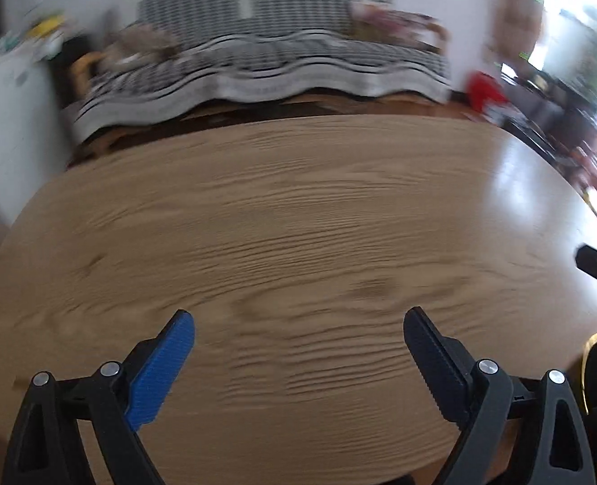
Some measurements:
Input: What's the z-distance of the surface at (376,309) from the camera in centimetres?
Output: 23.6 cm
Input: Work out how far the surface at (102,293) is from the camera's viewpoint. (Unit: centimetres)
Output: 24.1 cm
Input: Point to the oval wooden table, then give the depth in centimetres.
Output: (295,222), 30.7 cm
